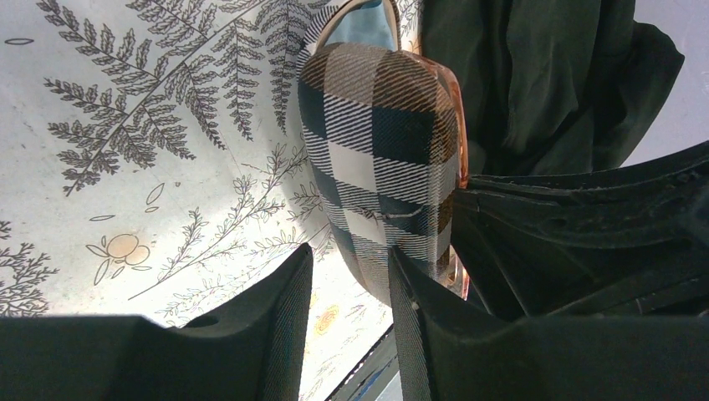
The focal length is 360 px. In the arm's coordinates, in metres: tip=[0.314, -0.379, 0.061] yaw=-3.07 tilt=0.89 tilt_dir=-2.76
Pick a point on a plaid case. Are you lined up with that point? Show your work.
Plaid case: at (377, 113)
Where the gripper would land if lowered straight down: (271, 202)
Gap right in the picture ≈ 0.000 m
Gap up in the picture ≈ 0.063 m
Picture right, in the arm's axes = (cos(yaw), sin(yaw)) = (cos(-3.07), sin(-3.07)) = (-0.997, -0.072)
Picture up, in the arm's axes = (-sin(yaw), cos(yaw)) = (0.072, -0.997)
Move = gap right × picture right + gap up × picture up = 0.000 × (-0.997, -0.072) + 0.063 × (0.072, -0.997) = (0.005, -0.063) m
Target = tip + move = (0.314, -0.379) + (0.005, -0.063) = (0.319, -0.442) m
Length of the move = √(0.005² + (-0.063)²) = 0.063 m
Lined up (within 0.02 m)? 0.063 ≥ 0.02, so no
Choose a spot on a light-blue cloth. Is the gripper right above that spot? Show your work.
Light-blue cloth: at (363, 28)
Where the gripper would land if lowered straight down: (271, 202)
Gap right in the picture ≈ 0.046 m
Gap up in the picture ≈ 0.074 m
Picture right, in the arm's axes = (cos(yaw), sin(yaw)) = (cos(-3.07), sin(-3.07)) = (-0.997, -0.072)
Picture up, in the arm's axes = (-sin(yaw), cos(yaw)) = (0.072, -0.997)
Move = gap right × picture right + gap up × picture up = 0.046 × (-0.997, -0.072) + 0.074 × (0.072, -0.997) = (-0.041, -0.077) m
Target = tip + move = (0.314, -0.379) + (-0.041, -0.077) = (0.273, -0.456) m
Length of the move = √((-0.041)² + (-0.077)²) = 0.087 m
Lined up (within 0.02 m)? 0.087 ≥ 0.02, so no
